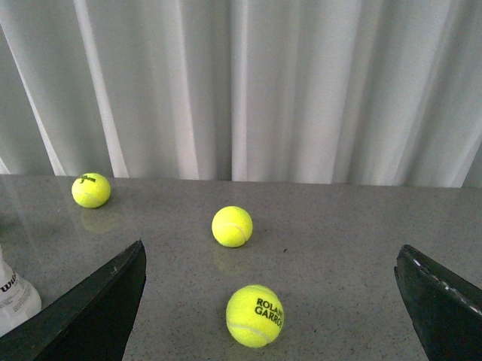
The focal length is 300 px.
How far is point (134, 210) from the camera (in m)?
0.598
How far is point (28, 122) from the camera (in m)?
0.670
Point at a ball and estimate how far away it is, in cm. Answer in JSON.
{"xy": [254, 315], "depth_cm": 32.4}
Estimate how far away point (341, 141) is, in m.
0.675
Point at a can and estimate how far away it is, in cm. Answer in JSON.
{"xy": [10, 295], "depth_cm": 35.1}
